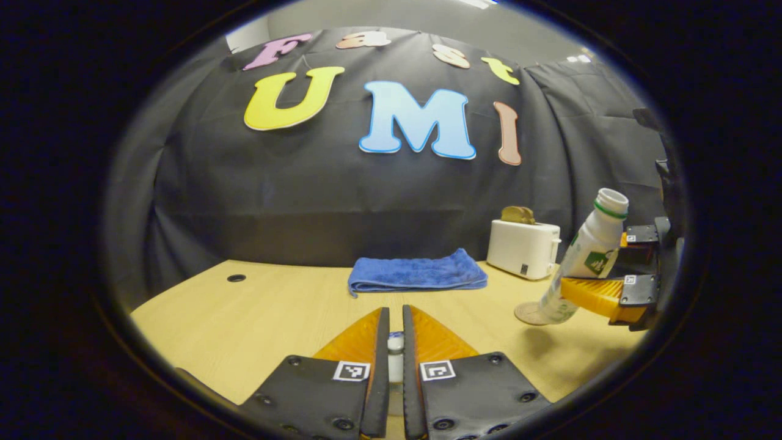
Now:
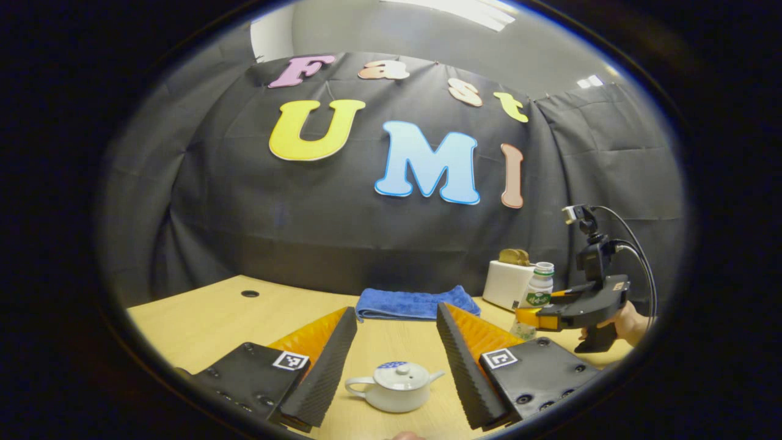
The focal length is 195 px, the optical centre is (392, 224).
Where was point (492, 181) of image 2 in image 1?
[487, 137]
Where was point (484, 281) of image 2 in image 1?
[487, 243]
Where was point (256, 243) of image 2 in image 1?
[239, 222]
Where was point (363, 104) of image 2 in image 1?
[342, 69]
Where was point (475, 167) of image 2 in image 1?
[468, 122]
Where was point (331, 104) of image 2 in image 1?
[308, 72]
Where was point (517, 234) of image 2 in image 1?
[518, 192]
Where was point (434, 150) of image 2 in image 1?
[421, 106]
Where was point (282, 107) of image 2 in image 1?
[257, 84]
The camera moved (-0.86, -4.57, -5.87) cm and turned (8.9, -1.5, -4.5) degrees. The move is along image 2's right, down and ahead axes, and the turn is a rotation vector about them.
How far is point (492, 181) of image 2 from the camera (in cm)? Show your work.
In image 1: (487, 137)
Lens distortion: too large to triangulate
Depth by eye ≈ 70.6 cm
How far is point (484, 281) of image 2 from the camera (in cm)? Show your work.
In image 1: (487, 243)
Lens distortion: too large to triangulate
Depth by eye ≈ 67.3 cm
